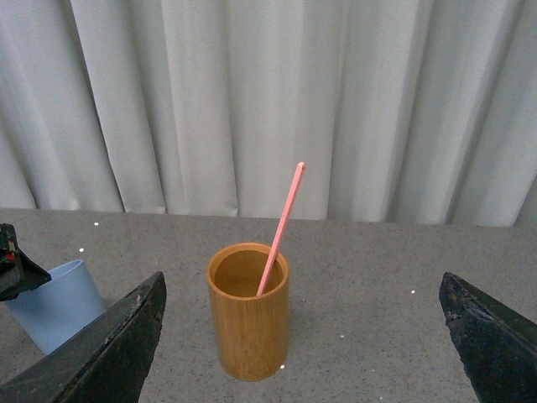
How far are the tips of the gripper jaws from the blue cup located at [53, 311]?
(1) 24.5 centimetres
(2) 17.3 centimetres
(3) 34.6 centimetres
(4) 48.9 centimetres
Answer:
3
